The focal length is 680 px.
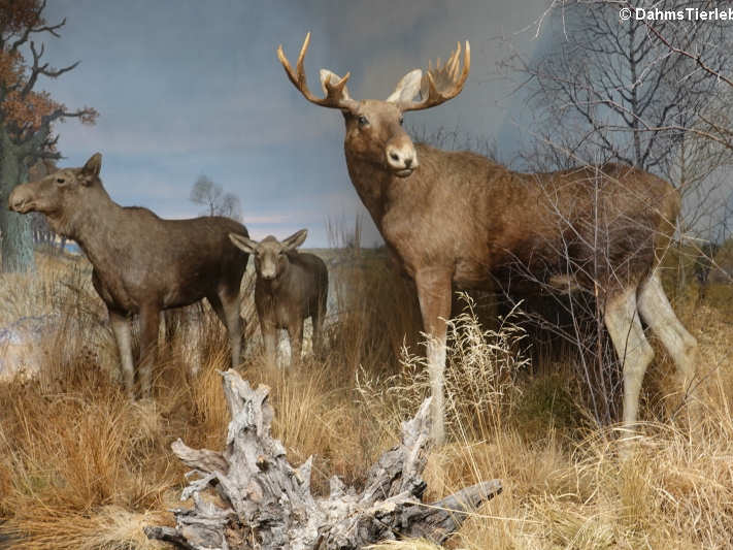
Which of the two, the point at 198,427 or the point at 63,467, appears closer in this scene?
the point at 63,467

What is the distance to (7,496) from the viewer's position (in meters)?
3.57

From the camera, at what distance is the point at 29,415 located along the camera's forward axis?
421cm

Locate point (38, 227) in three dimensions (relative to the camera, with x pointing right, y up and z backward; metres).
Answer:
(-5.33, 0.77, -11.04)

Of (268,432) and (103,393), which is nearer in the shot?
(268,432)

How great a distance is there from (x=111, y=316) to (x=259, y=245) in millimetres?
1095

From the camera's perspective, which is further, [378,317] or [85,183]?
[378,317]

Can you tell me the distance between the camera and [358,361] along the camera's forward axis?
199 inches

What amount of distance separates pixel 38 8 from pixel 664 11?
8.20m

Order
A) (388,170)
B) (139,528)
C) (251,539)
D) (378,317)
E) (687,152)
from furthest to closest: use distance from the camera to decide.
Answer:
(378,317), (687,152), (388,170), (139,528), (251,539)

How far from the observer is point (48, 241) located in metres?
7.60

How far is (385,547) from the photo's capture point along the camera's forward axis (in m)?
2.52

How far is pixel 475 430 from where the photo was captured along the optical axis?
13.9 ft

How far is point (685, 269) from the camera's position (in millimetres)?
5482

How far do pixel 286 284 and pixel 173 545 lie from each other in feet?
8.09

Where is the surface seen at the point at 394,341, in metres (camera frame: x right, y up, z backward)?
(0.22, -0.52, -5.31)

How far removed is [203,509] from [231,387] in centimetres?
53

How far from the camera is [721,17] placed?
4.14 meters

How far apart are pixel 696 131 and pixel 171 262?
3.24 m

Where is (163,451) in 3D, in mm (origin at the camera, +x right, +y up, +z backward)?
(-1221, -1060, -4075)

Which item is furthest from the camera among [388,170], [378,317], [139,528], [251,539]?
[378,317]

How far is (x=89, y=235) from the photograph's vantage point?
4431 mm

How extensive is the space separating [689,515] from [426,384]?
124 centimetres
